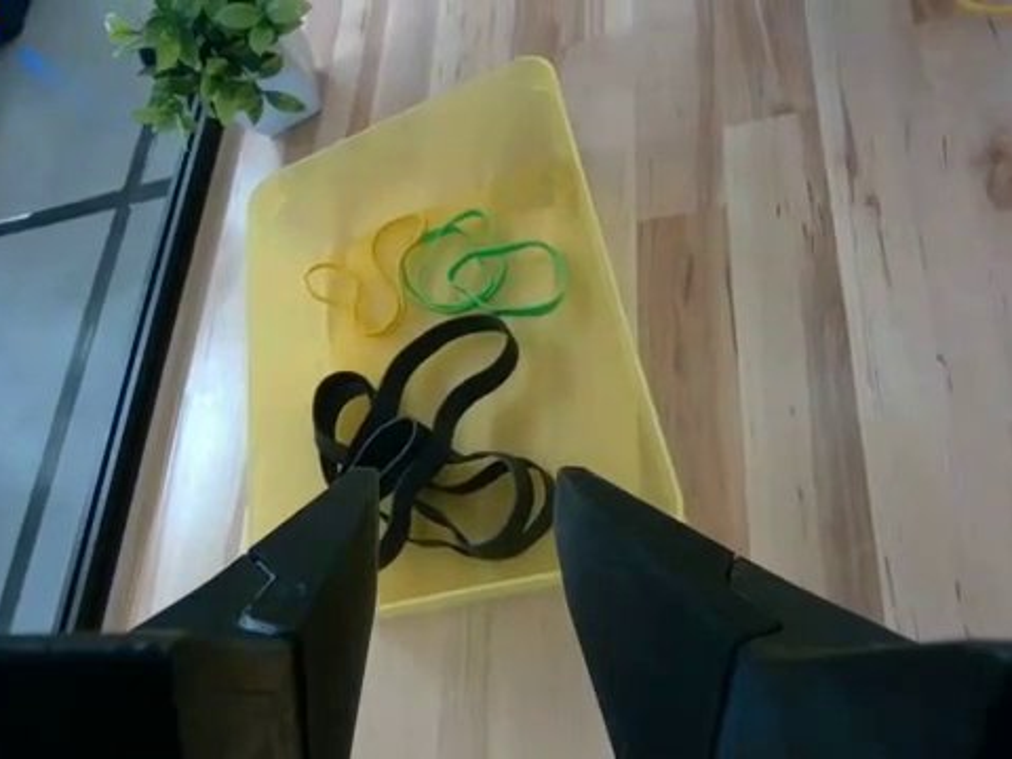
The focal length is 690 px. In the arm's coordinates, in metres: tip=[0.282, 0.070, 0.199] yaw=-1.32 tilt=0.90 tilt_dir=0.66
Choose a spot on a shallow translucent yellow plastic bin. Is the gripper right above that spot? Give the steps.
Shallow translucent yellow plastic bin: pixel (477, 150)
Where the gripper would land: (678, 632)
Offset right in the picture ≈ -0.062 m
Offset up in the picture ≈ 0.262 m
Picture right, in the arm's axes = (cos(yaw), sin(yaw)) = (cos(-1.32), sin(-1.32)) = (0.248, -0.969)
Picture up, in the arm's axes = (-sin(yaw), cos(yaw)) = (0.969, 0.248)
Move = offset right · picture right + offset up · picture up = -0.062 · (0.248, -0.969) + 0.262 · (0.969, 0.248) = (0.239, 0.125) m
Target = tip + move = (0.282, 0.070) + (0.239, 0.125) = (0.521, 0.195) m
Length of the move = √(0.239² + 0.125²) = 0.270 m
Lined up (within 0.02 m)? 0.270 ≥ 0.02, so no
